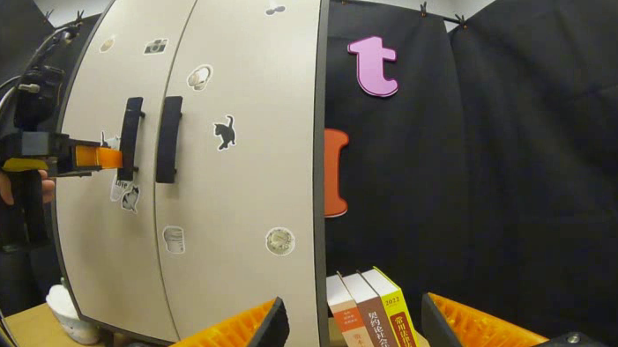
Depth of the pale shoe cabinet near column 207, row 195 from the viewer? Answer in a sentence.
The range from the camera to the pale shoe cabinet near column 207, row 195 is 16.4 in.
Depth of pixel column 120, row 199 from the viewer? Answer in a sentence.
The range from the camera to pixel column 120, row 199 is 15.9 in.
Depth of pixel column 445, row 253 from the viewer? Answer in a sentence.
The range from the camera to pixel column 445, row 253 is 37.2 in.
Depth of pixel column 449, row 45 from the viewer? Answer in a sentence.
The range from the camera to pixel column 449, row 45 is 41.4 in.
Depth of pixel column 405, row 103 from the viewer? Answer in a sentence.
The range from the camera to pixel column 405, row 103 is 39.3 in.
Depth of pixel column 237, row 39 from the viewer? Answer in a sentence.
The range from the camera to pixel column 237, row 39 is 17.2 in.
